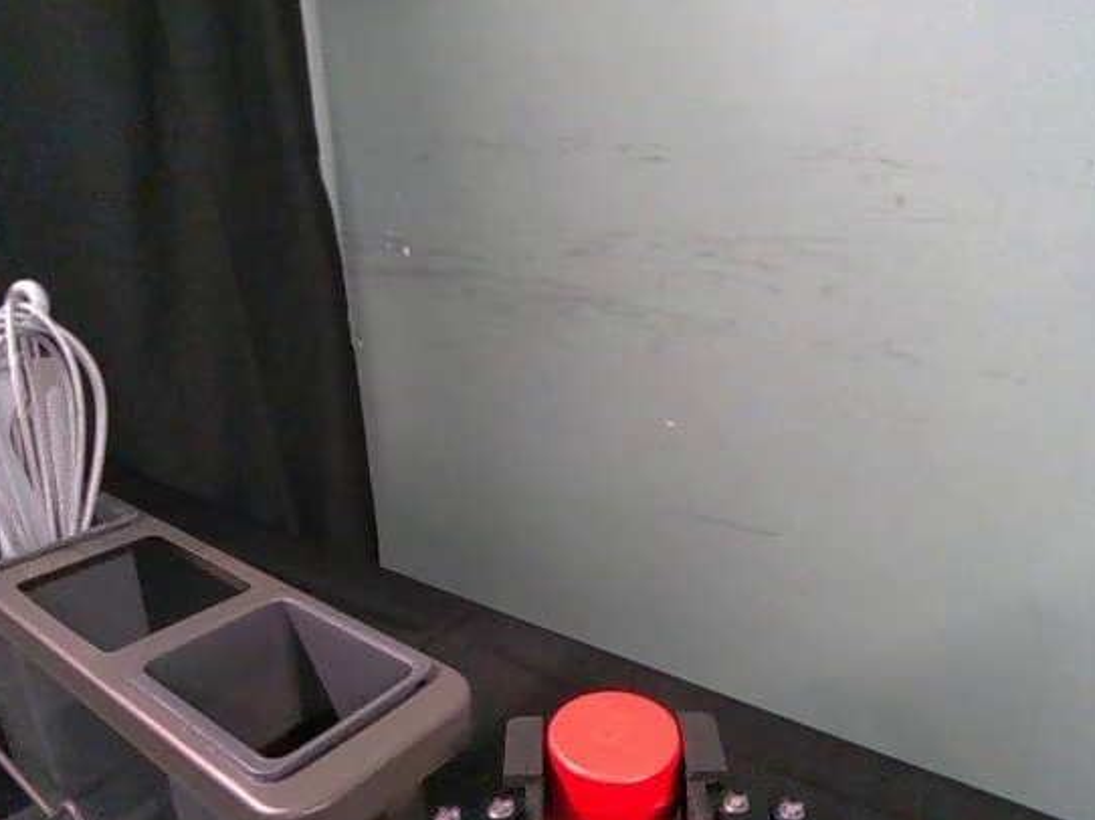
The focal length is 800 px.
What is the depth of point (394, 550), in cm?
104.9
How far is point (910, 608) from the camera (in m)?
0.689
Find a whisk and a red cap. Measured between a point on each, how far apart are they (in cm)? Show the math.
Whisk: at (21, 374), depth ≈ 25.9 cm
Red cap: at (613, 744), depth ≈ 14.7 cm
Gap in the image plane ≈ 20.2 cm
Depth gap = 25.9 − 14.7 = 11.2 cm
Straight-line distance = √(gap in the image plane² + depth gap²) = √(20.2² + 11.2²) = 23.1 cm
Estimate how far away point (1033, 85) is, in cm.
52.5
